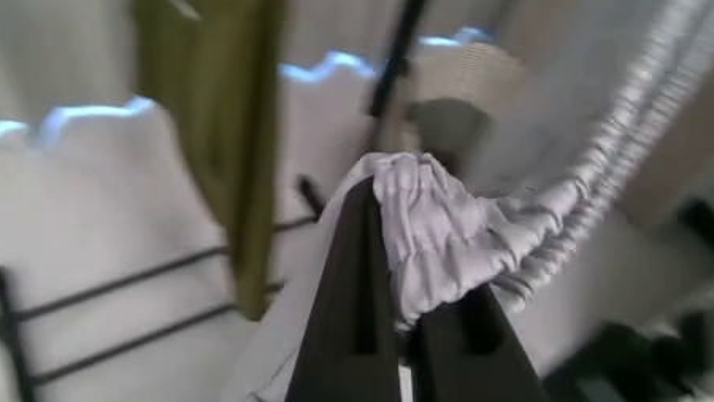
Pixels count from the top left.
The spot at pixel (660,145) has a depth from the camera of 1464 mm.
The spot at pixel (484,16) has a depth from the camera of 1895 mm.
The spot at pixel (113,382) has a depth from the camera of 987 mm.
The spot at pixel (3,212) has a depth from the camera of 1137 mm.
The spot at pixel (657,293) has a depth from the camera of 1456 mm.
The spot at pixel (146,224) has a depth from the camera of 1205 mm.
